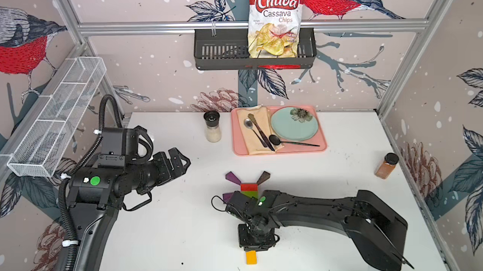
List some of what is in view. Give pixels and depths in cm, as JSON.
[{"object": "brown triangle block", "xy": [265, 175], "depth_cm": 99.3}, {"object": "iridescent butter knife", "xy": [270, 145], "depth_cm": 110.3}, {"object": "mint green flower plate", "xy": [286, 123], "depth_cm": 116.6}, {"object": "brown spice bottle black cap", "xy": [384, 171], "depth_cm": 97.6}, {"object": "glass salt grinder black cap", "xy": [213, 134], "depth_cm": 109.1}, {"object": "black long spoon", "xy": [274, 139], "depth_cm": 110.8}]
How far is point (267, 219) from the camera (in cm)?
61.1
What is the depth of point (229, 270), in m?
0.816
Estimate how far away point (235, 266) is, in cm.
81.8
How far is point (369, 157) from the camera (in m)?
1.080
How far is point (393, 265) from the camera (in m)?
0.465
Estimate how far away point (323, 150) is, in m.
1.087
